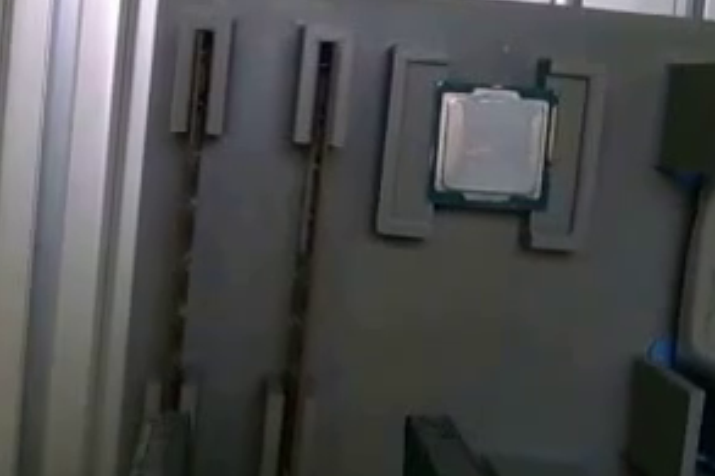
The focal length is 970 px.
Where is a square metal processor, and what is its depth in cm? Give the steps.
Location: (496, 130)
Edge pixels: (488, 205), (497, 88)
Size in the image = √((497 - 488)² + (205 - 88)²) = 117 px
Actual size ≈ 3.5 cm
Depth = focal length · actual size / size in the image = 970 · 3.5 / 117 = 29.0 cm
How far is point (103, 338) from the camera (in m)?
0.311
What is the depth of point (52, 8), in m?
0.306
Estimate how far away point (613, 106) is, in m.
0.299
